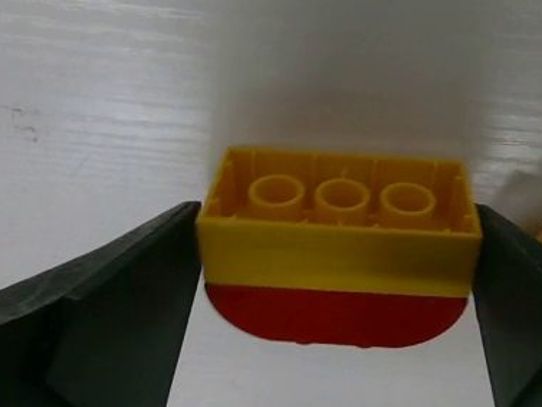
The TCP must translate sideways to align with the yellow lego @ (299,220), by 0.6 cm left.
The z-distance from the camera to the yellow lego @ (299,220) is 12.7 cm.
